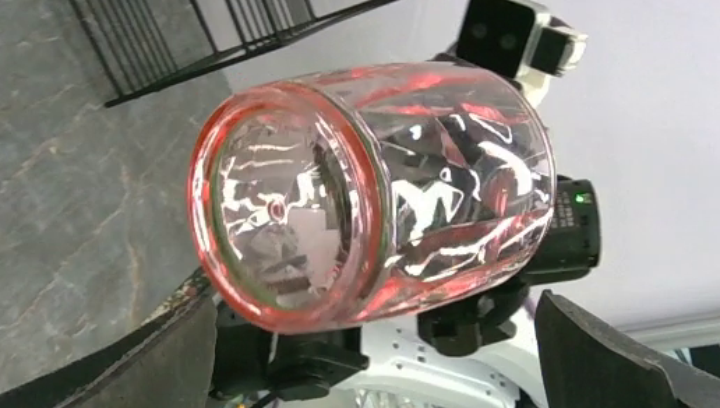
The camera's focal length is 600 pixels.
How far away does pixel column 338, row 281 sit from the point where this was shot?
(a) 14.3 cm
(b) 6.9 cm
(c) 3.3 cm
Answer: (a)
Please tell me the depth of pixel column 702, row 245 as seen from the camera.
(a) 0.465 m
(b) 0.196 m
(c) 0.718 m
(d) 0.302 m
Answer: (c)
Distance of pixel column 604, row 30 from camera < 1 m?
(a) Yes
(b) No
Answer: (a)
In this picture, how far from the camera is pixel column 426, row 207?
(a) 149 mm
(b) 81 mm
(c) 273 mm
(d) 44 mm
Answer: (a)
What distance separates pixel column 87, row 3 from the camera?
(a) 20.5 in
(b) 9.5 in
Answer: (a)
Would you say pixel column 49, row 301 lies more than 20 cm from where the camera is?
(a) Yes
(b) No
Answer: (a)
